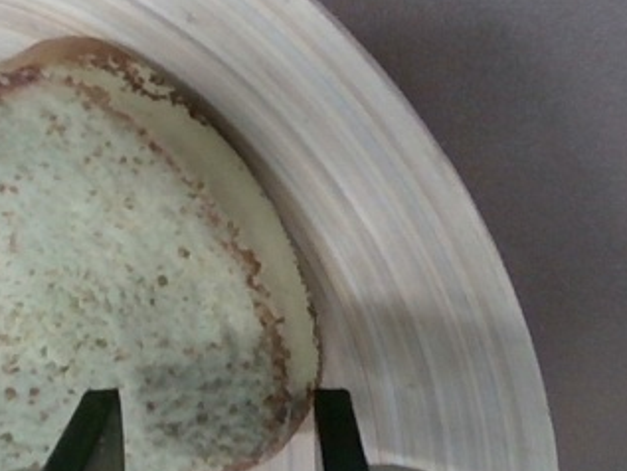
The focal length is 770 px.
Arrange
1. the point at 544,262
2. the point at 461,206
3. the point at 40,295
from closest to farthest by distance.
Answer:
the point at 461,206 → the point at 40,295 → the point at 544,262

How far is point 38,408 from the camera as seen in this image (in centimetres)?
17.2

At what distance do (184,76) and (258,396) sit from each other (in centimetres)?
6.6

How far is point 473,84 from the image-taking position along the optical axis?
0.174 meters

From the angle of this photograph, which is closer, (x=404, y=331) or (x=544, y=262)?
(x=404, y=331)

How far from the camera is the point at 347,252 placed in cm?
15.5

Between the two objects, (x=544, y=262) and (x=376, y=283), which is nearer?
(x=376, y=283)

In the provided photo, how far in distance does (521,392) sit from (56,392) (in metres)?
0.098

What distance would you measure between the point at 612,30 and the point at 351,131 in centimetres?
6.8

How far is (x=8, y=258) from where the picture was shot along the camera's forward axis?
16.0 cm

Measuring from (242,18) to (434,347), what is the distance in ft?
0.242

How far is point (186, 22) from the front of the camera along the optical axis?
14.2 centimetres

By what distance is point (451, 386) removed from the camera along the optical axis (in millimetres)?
157

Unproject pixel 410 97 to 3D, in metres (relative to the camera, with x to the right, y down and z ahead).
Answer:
(0.022, -0.032, 0.177)

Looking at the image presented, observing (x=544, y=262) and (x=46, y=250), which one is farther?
(x=544, y=262)

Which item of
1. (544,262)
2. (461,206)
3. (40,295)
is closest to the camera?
(461,206)

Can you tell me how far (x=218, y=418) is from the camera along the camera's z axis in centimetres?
16.3

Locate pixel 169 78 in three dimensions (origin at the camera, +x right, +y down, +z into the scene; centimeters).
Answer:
(-2.9, -3.2, 15.1)

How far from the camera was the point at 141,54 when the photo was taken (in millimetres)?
149

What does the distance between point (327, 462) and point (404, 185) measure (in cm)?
5.0

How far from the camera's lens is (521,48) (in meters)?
0.170

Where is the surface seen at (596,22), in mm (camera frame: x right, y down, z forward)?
(62, -46, 166)
